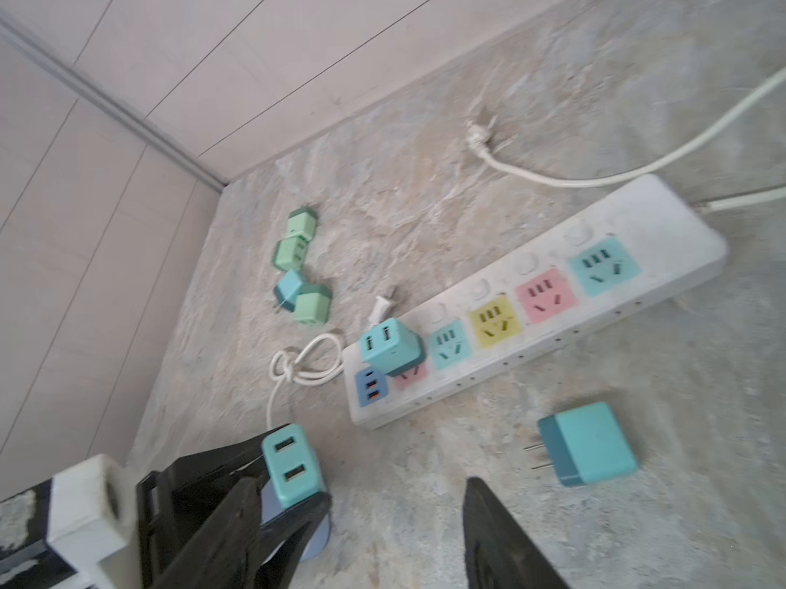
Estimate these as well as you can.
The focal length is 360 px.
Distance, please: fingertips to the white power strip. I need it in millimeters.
286mm.

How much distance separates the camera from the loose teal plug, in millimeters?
236mm.

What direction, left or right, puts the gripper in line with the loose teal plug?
Right.

